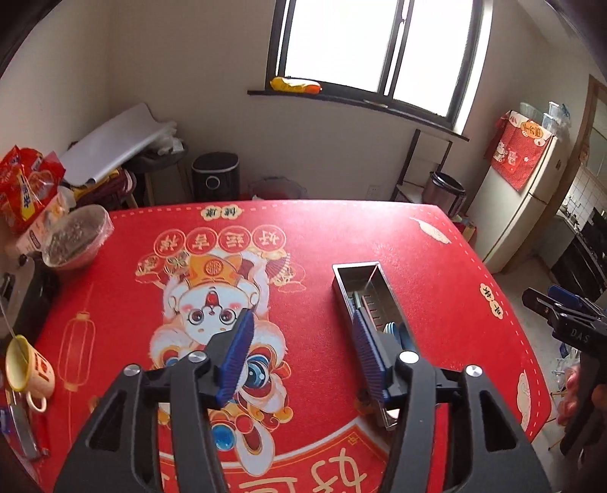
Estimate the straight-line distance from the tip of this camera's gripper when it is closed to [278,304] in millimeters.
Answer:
262

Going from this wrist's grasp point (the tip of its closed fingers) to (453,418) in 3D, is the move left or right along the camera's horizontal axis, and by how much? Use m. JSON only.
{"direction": "right", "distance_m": 0.056}

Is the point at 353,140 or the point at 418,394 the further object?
the point at 353,140

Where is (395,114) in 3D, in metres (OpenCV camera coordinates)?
(0.550, -0.809, 1.116)

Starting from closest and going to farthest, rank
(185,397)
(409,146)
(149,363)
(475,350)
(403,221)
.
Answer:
(185,397), (149,363), (475,350), (403,221), (409,146)

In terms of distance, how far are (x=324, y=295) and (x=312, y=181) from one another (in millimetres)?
1076

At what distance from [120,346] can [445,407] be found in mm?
543

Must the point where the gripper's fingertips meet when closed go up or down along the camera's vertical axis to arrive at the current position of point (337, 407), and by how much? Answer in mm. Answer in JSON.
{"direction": "down", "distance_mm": 182}

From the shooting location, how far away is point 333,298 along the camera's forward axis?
16.05 inches

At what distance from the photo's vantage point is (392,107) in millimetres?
1191

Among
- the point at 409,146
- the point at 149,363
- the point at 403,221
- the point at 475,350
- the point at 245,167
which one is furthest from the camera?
the point at 409,146

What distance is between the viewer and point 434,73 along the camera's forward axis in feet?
3.43

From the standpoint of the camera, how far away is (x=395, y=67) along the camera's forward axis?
989 millimetres

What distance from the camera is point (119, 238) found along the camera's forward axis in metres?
0.43

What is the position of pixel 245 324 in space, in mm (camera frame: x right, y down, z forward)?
(-27, 34, 105)

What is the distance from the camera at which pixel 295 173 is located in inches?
51.16

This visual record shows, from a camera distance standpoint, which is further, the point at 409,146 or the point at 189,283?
the point at 409,146

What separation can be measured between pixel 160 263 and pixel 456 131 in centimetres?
194.5

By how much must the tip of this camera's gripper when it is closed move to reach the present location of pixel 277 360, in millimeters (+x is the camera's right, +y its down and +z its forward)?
(-34, 123, 186)

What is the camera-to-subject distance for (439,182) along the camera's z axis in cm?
117.1

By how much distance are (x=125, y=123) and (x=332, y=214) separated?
99.1 cm

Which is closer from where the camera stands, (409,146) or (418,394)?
(418,394)

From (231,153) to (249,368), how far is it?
1.12 meters

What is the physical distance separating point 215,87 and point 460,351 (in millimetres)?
1326

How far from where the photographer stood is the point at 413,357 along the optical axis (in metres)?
0.07

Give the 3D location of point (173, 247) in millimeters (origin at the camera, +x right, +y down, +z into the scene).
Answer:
(-268, -11, 439)

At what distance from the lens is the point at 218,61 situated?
77.2 cm
